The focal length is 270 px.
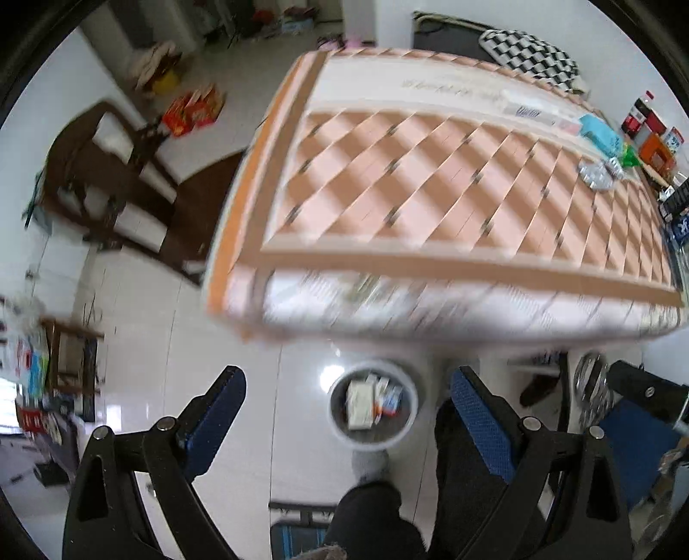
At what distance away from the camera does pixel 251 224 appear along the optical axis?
310 millimetres

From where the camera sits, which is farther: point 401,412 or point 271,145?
point 401,412

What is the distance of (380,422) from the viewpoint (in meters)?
0.754

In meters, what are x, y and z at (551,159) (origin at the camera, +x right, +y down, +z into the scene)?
(0.351, -0.229, 0.305)

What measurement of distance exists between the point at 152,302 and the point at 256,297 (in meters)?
1.257

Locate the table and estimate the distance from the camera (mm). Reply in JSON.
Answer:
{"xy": [430, 172], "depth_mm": 310}

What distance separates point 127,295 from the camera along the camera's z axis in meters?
1.163

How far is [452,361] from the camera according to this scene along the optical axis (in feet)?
3.034

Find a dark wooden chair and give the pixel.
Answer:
[116, 189]

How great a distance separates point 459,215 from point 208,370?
3.644 feet

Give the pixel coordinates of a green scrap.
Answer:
(630, 157)

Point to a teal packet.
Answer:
[600,135]

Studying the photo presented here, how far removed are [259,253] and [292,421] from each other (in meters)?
0.829

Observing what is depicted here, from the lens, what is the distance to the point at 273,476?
2.795 feet

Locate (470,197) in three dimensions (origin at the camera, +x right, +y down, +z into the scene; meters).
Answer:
(0.157, -0.120, 0.293)

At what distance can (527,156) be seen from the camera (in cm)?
30.9

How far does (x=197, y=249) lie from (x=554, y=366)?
112.2 cm

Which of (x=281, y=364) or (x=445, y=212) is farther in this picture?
(x=281, y=364)

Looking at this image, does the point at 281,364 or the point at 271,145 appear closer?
the point at 271,145

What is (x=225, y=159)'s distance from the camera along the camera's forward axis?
783 millimetres

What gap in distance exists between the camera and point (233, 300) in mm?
282

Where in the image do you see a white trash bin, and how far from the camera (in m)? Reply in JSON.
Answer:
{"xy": [373, 439], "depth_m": 0.672}
